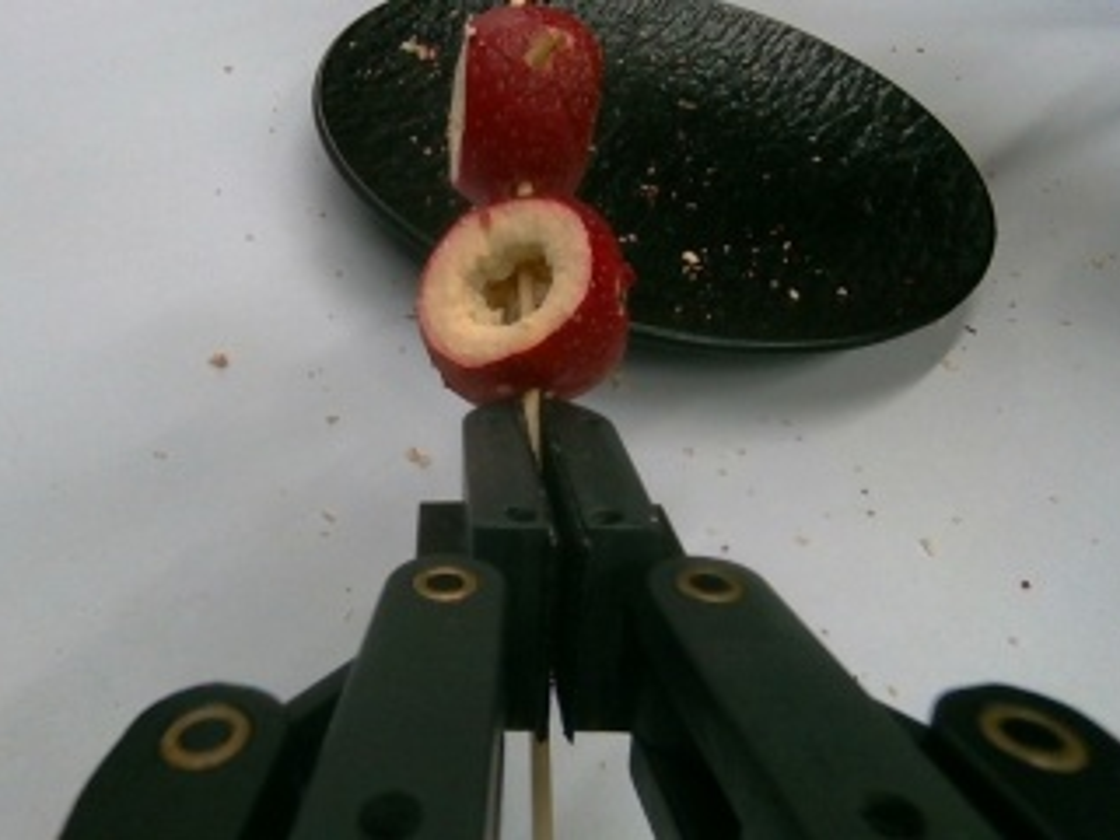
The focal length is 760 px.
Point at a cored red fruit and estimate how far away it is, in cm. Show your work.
Position in the image: (526, 92)
Edges: (453, 105), (596, 105)
Size in pixels = 596 - 453 = 143 px
Physical size: about 1.9 cm
Distance from the camera = focal length * physical size / size in pixels = 760 * 1.9 / 143 = 10.1 cm
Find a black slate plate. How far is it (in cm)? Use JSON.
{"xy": [789, 194], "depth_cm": 24.1}
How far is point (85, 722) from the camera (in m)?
0.13
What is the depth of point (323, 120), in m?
0.21
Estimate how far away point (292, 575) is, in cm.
14.9
